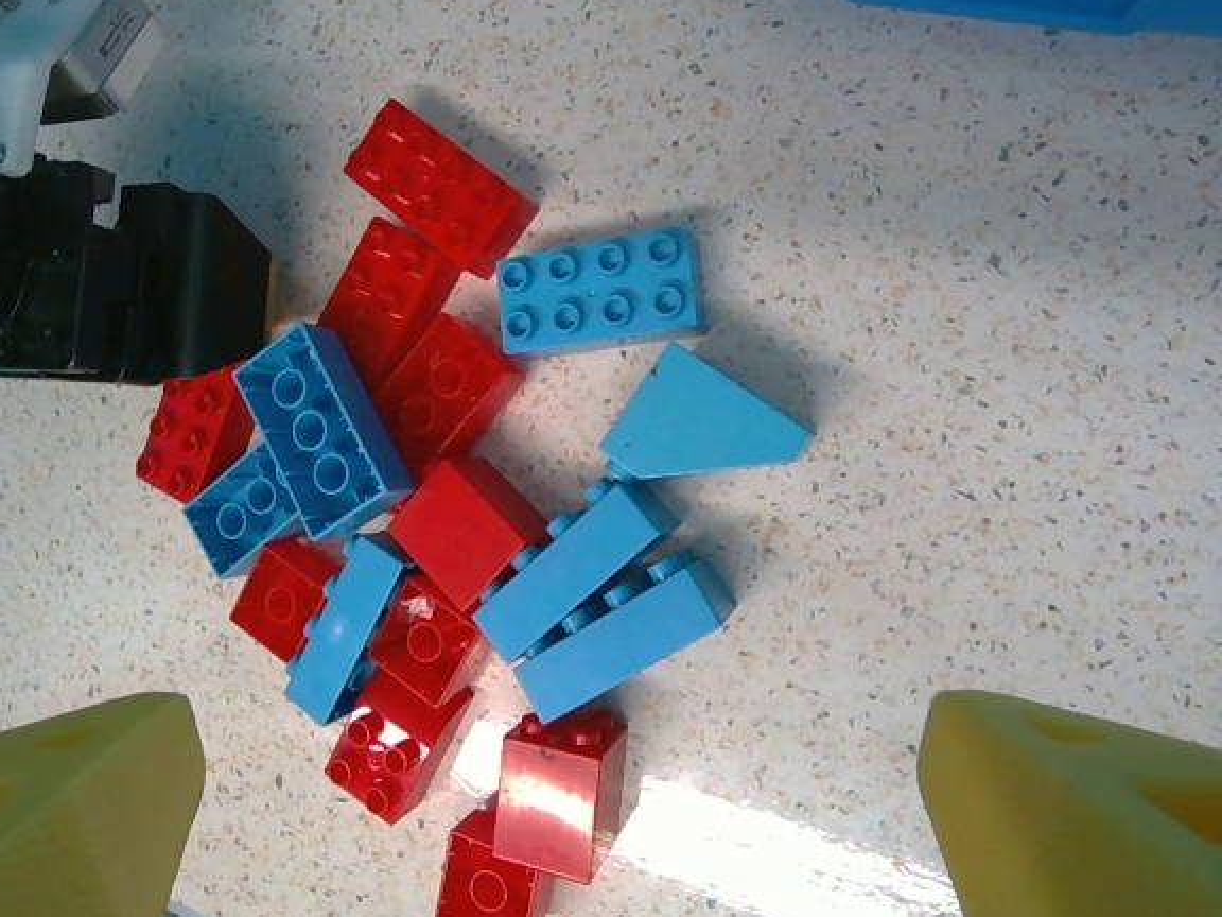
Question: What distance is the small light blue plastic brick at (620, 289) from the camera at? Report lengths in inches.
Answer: about 10.2 inches

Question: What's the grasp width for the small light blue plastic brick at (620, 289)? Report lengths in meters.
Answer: about 0.032 meters

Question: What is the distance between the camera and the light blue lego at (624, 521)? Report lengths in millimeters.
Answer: about 243 millimeters

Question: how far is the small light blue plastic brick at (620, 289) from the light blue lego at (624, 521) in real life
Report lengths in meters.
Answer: about 0.072 meters

